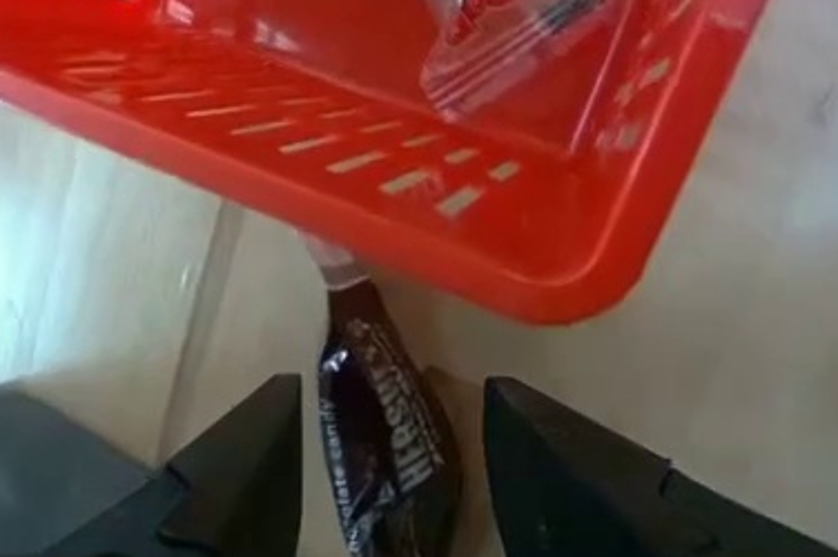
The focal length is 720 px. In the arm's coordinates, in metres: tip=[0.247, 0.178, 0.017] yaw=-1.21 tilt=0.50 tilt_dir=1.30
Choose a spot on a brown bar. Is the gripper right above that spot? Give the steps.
Brown bar: at (384, 475)
Spot straight below the gripper: (428, 386)
Offset right in the image ~ -0.005 m
Offset up in the image ~ -0.014 m
Image right, in the arm's axes = (cos(yaw), sin(yaw)) = (cos(-1.21), sin(-1.21)) = (0.353, -0.936)
Image up, in the arm's axes = (-sin(yaw), cos(yaw)) = (0.936, 0.353)
Move = offset right * image right + offset up * image up = -0.005 * (0.353, -0.936) + (-0.014) * (0.936, 0.353) = (-0.015, 0.000) m
Goal = tip + move = (0.247, 0.178) + (-0.015, 0.000) = (0.232, 0.178) m
Length of the move = sqrt((-0.015)**2 + 0.000**2) = 0.015 m
Lined up (within 0.02 m)? 0.015 < 0.02, so yes
